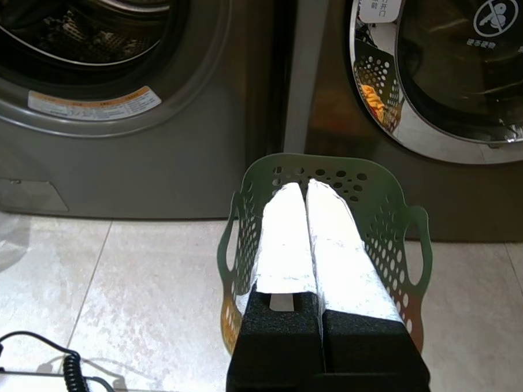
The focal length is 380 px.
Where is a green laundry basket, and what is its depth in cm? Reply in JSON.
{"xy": [360, 179], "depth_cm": 73.4}
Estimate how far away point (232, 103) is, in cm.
69.5
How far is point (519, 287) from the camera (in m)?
0.90
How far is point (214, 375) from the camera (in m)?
0.75
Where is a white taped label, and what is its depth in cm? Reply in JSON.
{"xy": [117, 108], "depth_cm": 72.0}
